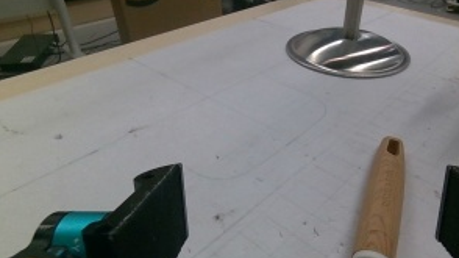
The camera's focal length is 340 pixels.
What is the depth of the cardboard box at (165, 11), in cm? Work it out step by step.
Actual span ≈ 52.6 cm
Edges: (114, 11), (220, 11)
Span in the image = 220 - 114 = 106 px
Distance from the camera = focal length × actual span / span in the image = 340 × 52.6 / 106 = 168.7 cm
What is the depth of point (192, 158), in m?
0.25
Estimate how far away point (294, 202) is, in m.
0.22
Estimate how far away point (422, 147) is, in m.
0.27
